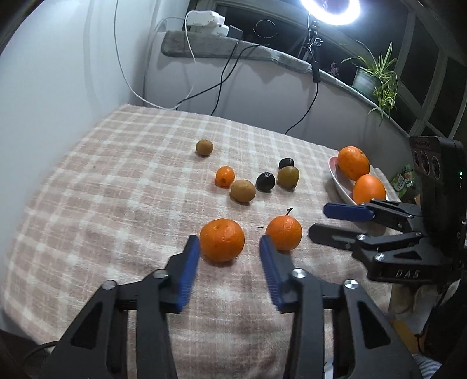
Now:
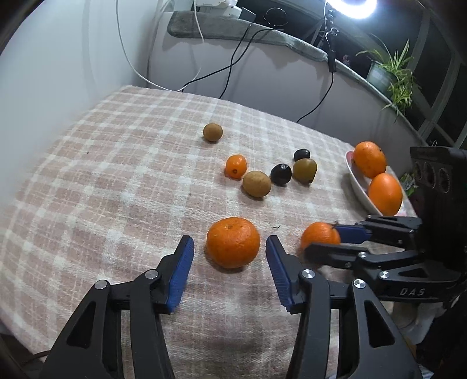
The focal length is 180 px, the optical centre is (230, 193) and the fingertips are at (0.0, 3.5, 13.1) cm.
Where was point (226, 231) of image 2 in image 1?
[214, 231]
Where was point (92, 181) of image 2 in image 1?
[101, 191]
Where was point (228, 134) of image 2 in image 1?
[218, 148]
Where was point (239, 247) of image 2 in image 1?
[226, 243]
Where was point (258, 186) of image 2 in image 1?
[243, 192]
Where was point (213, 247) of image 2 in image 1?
[204, 244]
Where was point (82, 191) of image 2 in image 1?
[91, 200]
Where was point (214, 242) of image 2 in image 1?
[205, 240]
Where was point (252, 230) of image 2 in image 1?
[237, 229]
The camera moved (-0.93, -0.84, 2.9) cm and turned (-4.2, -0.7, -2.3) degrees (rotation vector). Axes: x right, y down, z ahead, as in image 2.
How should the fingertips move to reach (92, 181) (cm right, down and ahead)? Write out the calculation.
Match in image 1: (101, 191)
Lens distortion: too large to triangulate
Depth ≈ 14.2 cm
Right of the camera ≈ -13.8 cm
Down from the camera ≈ -1.3 cm
Offset = (right, down, depth) - fingertips = (-13.8, -1.3, 14.2) - (0.0, 3.5, 13.1) = (-13.8, -4.8, 1.1) cm
Between the fingers? no
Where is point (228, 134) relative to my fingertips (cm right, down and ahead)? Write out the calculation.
Match in image 1: (218, 148)
Lens distortion: small
Without the rotation = (218, 148) rotated by (4.2, 0.7, 2.3) degrees = (222, 133)
Parallax in x = 222 - 228 = -6 px, too small to triangulate
Depth ≈ 24.9 cm
Right of the camera ≈ -0.3 cm
Down from the camera ≈ -8.5 cm
Offset = (right, down, depth) - fingertips = (-0.3, -8.5, 24.9) - (0.0, 3.5, 13.1) = (-0.3, -12.0, 11.8) cm
Between the fingers? no
